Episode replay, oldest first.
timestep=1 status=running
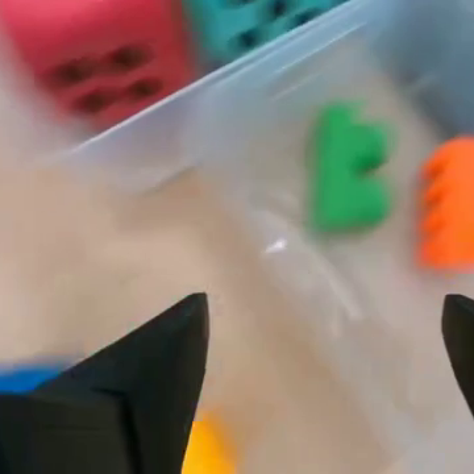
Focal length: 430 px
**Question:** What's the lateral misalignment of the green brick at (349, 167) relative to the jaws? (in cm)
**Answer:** right by 2.3

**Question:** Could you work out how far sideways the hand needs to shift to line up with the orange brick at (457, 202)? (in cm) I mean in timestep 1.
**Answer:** right by 8.2

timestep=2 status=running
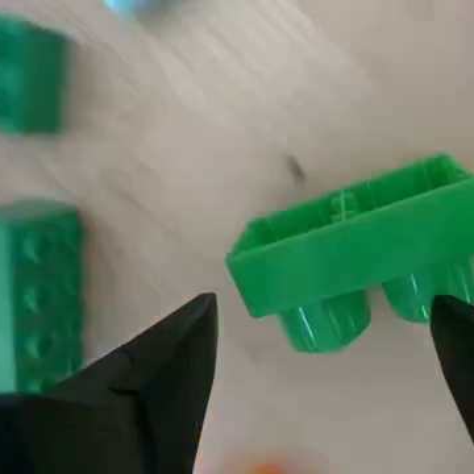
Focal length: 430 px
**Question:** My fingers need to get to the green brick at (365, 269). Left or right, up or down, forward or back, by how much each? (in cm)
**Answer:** right by 0.8 / up by 1.1 / forward by 0.0

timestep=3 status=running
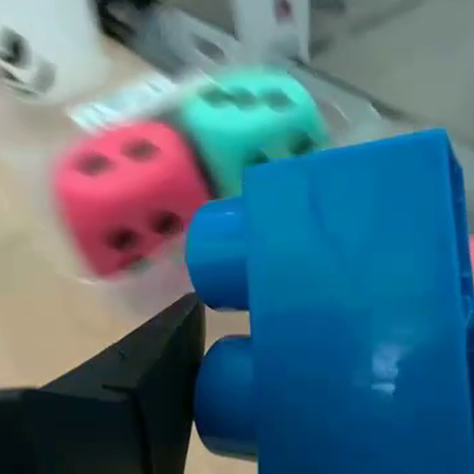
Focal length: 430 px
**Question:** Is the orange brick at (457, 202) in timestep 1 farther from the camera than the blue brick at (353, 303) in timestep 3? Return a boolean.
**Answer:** True

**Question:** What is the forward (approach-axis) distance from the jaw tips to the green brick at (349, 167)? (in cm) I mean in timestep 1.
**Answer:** 14.1

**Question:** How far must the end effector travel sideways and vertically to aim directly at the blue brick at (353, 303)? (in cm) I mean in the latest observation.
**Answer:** right by 0.2 / up by 1.6

